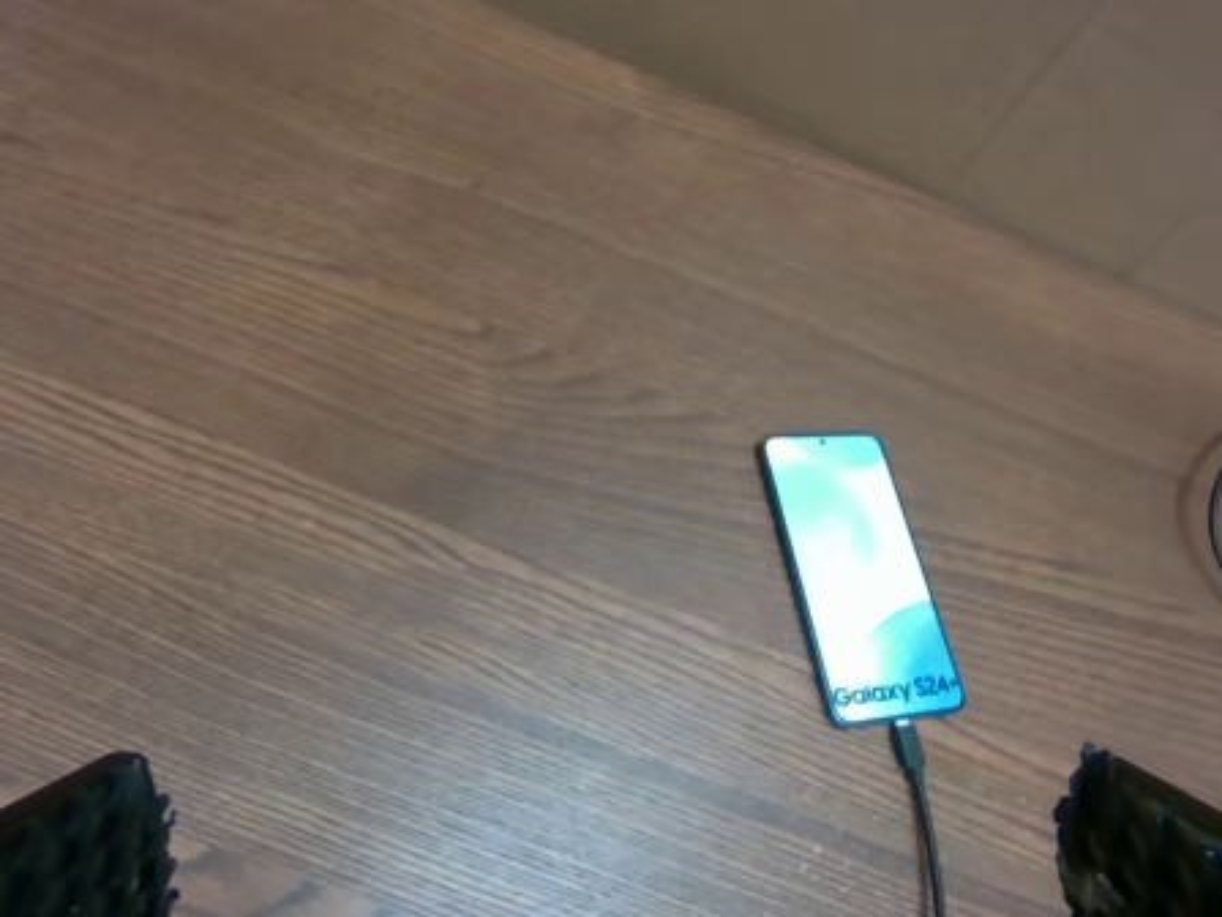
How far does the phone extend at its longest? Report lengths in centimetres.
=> 15.3 cm
